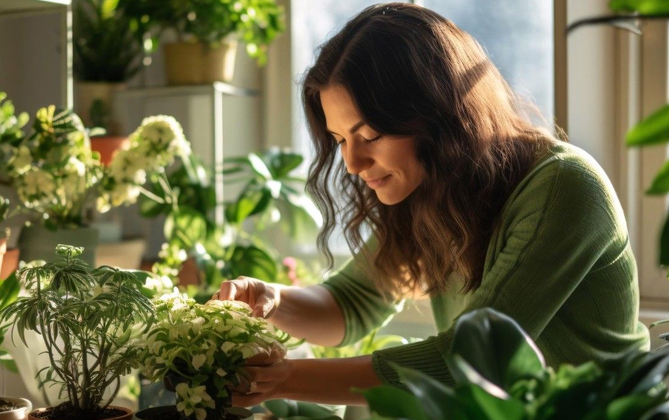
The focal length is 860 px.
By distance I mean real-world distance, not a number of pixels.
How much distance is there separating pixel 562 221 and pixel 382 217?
476 millimetres

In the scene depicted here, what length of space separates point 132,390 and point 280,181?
678mm

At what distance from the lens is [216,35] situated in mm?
2285

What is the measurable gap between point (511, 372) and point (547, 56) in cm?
157

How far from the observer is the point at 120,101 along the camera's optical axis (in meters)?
2.49

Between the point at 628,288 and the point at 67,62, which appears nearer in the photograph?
the point at 628,288

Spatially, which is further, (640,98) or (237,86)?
(237,86)

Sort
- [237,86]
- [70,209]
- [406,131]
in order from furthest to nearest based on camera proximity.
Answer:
[237,86] > [70,209] > [406,131]

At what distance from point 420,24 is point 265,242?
4.29 feet

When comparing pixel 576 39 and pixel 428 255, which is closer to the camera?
pixel 428 255

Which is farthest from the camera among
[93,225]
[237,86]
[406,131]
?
[237,86]

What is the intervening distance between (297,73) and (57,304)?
153 centimetres

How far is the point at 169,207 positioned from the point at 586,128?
1.05 meters

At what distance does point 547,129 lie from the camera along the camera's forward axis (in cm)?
162

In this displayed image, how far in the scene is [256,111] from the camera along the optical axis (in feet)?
8.75

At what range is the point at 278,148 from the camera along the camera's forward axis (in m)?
2.52

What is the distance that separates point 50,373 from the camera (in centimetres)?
120

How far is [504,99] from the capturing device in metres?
1.55

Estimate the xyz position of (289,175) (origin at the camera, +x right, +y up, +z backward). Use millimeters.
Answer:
(-131, 100, -2479)

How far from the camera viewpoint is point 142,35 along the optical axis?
2.26 m

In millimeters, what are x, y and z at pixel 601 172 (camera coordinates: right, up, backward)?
(436, 61, -1428)

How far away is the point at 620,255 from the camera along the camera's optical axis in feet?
4.63

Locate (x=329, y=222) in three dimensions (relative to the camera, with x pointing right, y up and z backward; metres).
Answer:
(-0.01, -0.03, -1.80)
